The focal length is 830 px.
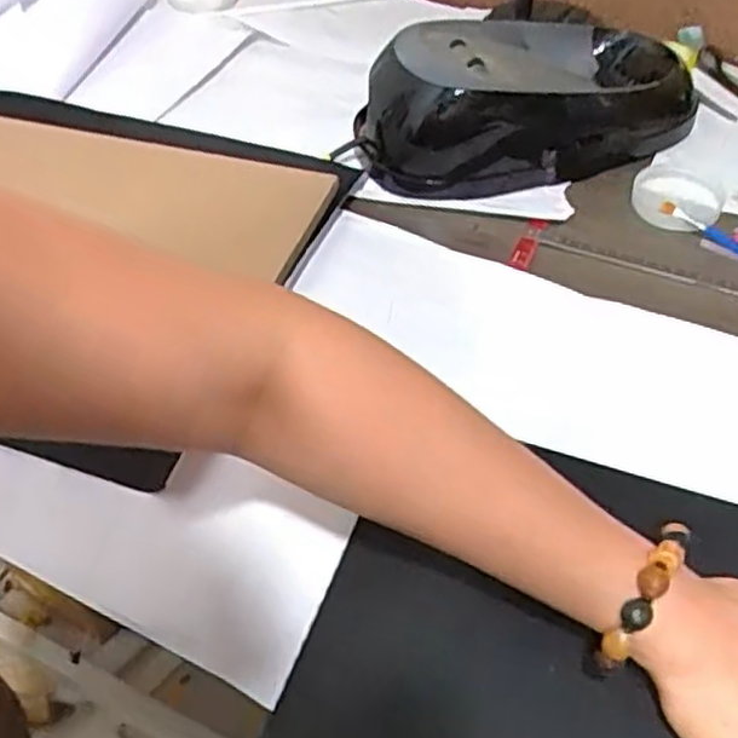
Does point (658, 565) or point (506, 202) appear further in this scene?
point (506, 202)

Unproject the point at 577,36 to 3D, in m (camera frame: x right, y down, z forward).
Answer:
(0.187, -0.298, 0.727)

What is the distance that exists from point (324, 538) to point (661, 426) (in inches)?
11.52

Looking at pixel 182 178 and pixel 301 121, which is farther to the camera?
pixel 301 121

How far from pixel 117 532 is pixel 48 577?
0.136 feet

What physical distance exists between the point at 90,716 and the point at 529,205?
81.5 centimetres

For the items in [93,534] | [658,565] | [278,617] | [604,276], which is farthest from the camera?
[604,276]

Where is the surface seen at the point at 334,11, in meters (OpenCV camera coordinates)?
(-0.039, -0.402, 0.917)

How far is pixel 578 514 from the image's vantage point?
378 mm

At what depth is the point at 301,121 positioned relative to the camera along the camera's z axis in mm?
825

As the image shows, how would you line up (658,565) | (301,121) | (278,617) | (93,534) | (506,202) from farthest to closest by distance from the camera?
(301,121), (506,202), (93,534), (278,617), (658,565)

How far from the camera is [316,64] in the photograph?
0.831m

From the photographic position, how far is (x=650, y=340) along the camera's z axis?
589 millimetres

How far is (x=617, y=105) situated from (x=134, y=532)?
0.505 meters

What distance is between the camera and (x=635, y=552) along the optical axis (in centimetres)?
37.4

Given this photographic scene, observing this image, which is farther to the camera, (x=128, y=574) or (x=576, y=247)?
(x=576, y=247)

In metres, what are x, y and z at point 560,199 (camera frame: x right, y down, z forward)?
(0.156, -0.138, 0.663)

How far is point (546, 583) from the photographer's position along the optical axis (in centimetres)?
37.5

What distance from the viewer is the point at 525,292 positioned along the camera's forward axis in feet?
2.019

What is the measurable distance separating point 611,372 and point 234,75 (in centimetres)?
49.1

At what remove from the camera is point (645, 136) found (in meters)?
0.695

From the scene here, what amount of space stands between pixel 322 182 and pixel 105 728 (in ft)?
2.478

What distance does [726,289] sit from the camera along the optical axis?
58.1 cm
